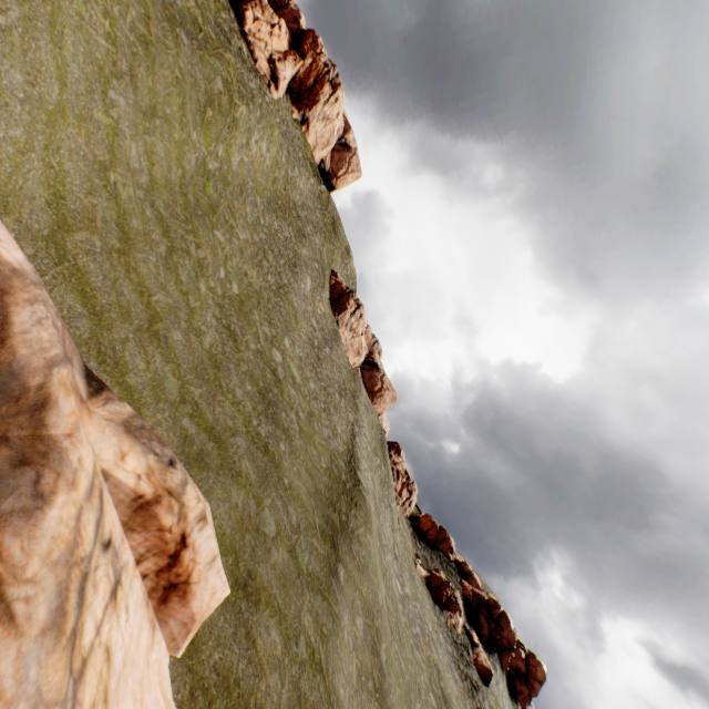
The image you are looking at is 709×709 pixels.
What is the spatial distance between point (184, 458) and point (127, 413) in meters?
5.36

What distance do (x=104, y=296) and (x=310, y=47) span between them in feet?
223

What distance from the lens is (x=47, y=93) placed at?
9805mm

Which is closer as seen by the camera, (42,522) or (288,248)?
(42,522)

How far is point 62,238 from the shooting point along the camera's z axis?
10.6 metres

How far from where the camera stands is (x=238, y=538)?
13203mm

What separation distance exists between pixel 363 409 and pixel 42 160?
4078 cm

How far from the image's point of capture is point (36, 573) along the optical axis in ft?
14.0

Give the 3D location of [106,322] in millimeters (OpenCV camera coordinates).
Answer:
(-7977, -1017, 11422)

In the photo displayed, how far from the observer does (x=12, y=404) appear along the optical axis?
5.12m

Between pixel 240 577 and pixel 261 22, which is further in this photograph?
pixel 261 22

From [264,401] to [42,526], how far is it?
16551 millimetres

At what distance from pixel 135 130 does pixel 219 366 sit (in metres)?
11.0

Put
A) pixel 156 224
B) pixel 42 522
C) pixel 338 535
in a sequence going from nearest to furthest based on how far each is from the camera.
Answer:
pixel 42 522 → pixel 156 224 → pixel 338 535

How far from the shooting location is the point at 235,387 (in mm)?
18812

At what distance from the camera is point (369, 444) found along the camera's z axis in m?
41.9

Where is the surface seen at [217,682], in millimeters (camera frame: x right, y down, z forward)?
(-3624, 8701, 9391)

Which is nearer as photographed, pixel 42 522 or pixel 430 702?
pixel 42 522

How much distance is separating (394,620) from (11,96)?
109 ft

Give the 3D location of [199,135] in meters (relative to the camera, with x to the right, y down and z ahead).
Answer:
(-9.60, -13.59, 22.02)

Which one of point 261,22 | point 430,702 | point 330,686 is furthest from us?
point 261,22

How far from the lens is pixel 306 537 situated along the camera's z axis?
1783 centimetres

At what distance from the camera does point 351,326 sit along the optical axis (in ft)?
192
